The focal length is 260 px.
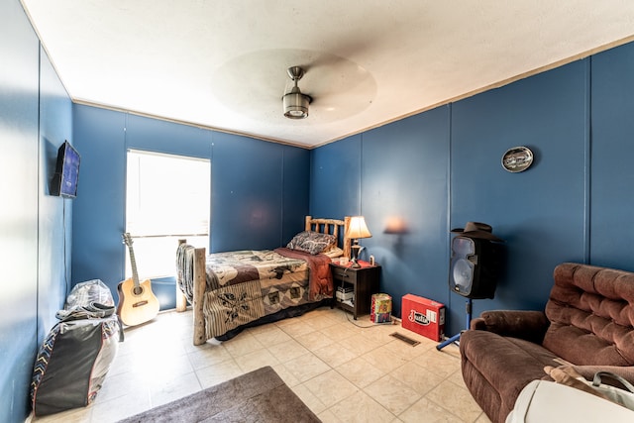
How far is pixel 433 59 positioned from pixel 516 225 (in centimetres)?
165

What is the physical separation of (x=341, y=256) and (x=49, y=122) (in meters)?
3.45

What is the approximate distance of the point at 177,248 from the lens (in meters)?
3.46

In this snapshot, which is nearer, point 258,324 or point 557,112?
point 557,112

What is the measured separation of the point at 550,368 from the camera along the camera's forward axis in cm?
132

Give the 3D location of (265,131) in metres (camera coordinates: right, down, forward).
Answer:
(-0.80, -1.26, 4.02)

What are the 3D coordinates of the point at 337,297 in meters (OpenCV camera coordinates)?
(0.29, 1.23, 3.66)

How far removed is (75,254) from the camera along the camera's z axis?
3.01 meters

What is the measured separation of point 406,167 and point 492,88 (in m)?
1.16

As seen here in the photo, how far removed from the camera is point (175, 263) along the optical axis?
354cm

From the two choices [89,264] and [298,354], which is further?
[89,264]

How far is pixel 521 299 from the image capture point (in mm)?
2295

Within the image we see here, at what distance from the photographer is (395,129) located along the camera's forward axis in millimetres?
3420

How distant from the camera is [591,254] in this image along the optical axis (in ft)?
6.43

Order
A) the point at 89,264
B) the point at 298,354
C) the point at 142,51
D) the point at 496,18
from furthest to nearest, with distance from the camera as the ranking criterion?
the point at 89,264 → the point at 298,354 → the point at 142,51 → the point at 496,18

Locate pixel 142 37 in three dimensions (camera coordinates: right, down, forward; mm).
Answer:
(-1262, -1259, 1850)

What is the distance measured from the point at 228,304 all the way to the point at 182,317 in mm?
1024

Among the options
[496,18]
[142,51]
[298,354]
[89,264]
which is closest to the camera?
[496,18]

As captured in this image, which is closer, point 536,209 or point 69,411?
point 69,411

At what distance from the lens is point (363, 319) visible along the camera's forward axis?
10.9 feet

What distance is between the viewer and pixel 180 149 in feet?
12.0

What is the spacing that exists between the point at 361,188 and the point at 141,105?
307cm

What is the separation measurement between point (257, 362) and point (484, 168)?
2885 mm
